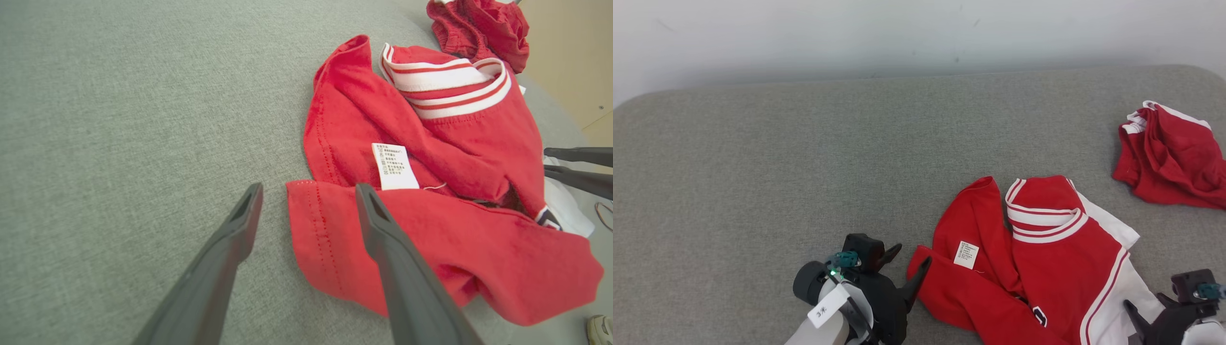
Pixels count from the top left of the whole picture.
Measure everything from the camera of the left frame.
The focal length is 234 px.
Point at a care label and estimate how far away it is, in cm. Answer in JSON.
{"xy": [393, 166], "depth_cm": 13.5}
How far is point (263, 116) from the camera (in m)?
0.15
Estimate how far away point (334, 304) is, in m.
0.11
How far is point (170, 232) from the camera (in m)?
0.11
